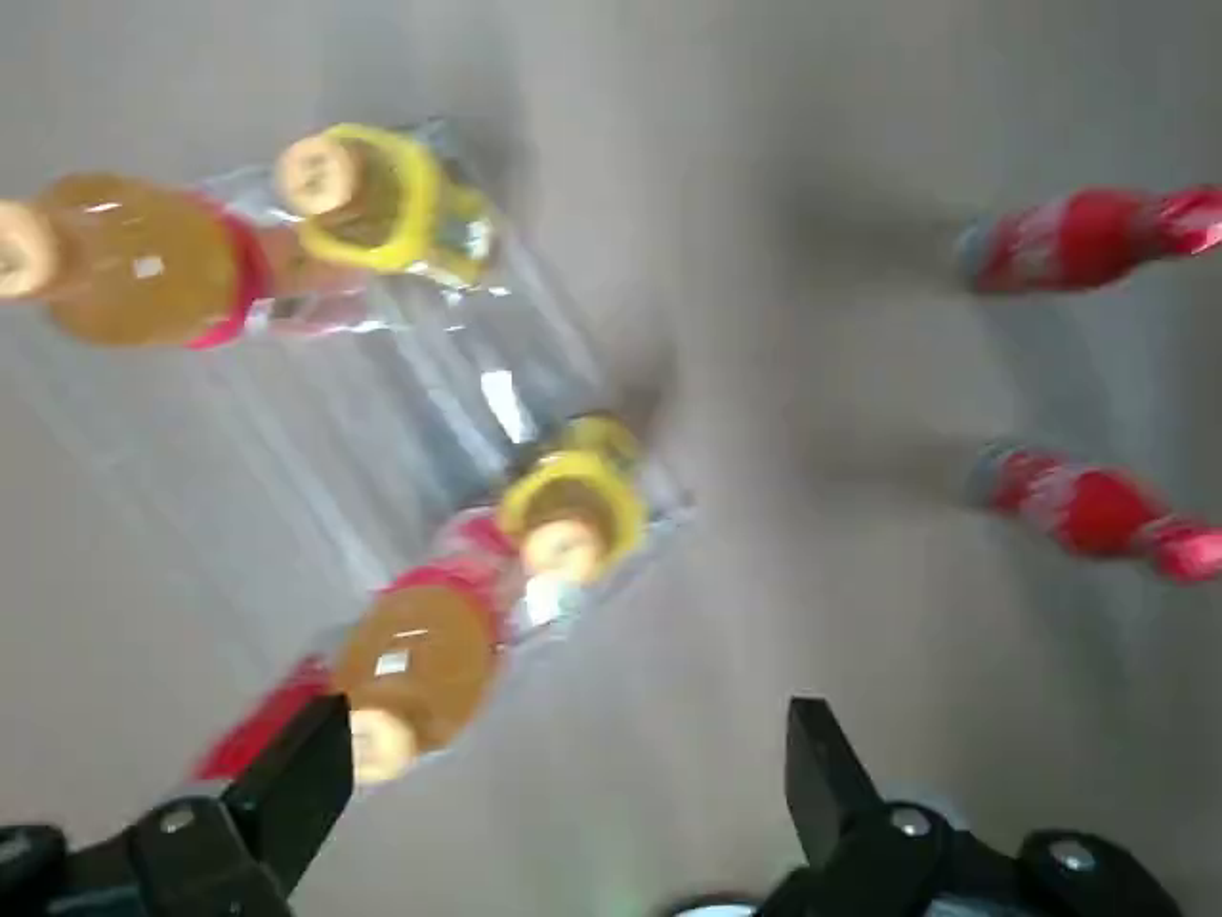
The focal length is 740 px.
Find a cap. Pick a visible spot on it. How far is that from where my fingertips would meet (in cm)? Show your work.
Where the fingertips would meet: pixel (575, 709), depth: about 15.6 cm
Cap: pixel (20, 268), depth: about 22.5 cm
Ahead = object depth - fingertip depth = 22.5 - 15.6 = 6.9 cm
Right of the fingertips: about -17.3 cm
Down from the fingertips: about -11.2 cm
Distance = sqrt(ahead^2 + right^2 + down^2) = sqrt(6.9^2 + (-17.3)^2 + (-11.2)^2) = 21.7 cm
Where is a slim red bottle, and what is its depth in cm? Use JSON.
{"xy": [1089, 507], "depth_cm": 40.1}
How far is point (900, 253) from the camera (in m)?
0.492
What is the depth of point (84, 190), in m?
0.259
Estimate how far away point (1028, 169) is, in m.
0.478
